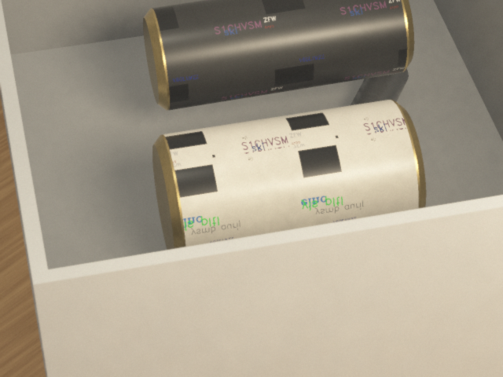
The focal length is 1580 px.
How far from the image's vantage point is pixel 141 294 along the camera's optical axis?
0.486 metres

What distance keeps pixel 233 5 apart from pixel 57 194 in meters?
0.132

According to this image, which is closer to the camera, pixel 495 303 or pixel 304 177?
pixel 495 303

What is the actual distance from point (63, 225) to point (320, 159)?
0.467ft

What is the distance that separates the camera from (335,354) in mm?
528

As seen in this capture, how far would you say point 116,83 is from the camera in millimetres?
870

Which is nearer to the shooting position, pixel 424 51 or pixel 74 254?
pixel 74 254

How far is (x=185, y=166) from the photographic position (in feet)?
2.391

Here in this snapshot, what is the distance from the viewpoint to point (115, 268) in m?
0.478

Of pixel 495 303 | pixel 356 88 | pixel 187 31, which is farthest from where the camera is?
pixel 356 88

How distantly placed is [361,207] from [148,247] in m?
0.112

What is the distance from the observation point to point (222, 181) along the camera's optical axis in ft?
2.388

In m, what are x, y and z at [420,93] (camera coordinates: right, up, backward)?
(0.092, 0.052, -0.862)

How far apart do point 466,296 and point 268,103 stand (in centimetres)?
35.1

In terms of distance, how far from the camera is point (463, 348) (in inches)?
21.31

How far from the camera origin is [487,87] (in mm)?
845

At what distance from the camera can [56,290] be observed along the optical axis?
18.78 inches

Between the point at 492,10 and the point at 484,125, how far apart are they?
6.4cm

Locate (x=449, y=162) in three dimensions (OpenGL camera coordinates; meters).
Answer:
(0.103, 0.013, -0.823)

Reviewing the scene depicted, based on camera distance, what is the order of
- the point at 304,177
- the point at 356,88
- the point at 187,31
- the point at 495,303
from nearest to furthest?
1. the point at 495,303
2. the point at 304,177
3. the point at 187,31
4. the point at 356,88

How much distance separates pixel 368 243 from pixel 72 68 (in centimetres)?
41.8

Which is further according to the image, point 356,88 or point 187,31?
point 356,88

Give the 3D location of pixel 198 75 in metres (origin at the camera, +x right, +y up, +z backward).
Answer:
(-0.027, 0.057, -0.792)
